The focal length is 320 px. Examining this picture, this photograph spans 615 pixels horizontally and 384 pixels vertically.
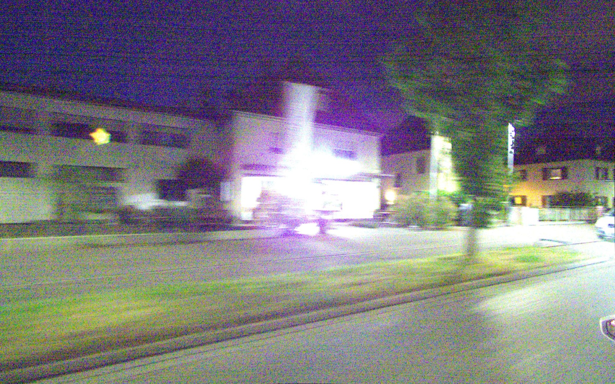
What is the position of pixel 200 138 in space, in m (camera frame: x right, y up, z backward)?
(-6.64, 3.26, -19.24)

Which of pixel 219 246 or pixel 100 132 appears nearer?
pixel 219 246

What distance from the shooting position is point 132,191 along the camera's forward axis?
17.4m

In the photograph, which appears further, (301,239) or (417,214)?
(417,214)

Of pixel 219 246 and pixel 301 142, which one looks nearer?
pixel 219 246

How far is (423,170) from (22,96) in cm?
2596

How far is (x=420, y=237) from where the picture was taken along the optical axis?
11.3 m

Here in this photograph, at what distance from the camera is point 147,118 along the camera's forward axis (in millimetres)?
17813

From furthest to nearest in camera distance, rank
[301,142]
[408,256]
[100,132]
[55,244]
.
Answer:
[100,132], [301,142], [55,244], [408,256]

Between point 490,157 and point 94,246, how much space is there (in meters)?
10.1

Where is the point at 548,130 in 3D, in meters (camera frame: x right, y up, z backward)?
(27.63, 7.08, -36.54)

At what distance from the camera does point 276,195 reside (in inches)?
463

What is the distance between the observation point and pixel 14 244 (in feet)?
25.7

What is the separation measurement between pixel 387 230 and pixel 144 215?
13311 mm

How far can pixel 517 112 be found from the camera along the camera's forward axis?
291 inches

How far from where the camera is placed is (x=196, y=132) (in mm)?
19123

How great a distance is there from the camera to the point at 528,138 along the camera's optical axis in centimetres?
3758

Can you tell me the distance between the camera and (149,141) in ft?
59.1

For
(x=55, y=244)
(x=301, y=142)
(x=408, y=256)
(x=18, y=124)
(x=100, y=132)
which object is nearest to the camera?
(x=408, y=256)

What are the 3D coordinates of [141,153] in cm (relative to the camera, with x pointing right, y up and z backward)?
(-947, 218, -1769)

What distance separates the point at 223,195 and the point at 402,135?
19.4 metres

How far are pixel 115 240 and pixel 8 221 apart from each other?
10.8 m

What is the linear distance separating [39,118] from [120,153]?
3680 millimetres
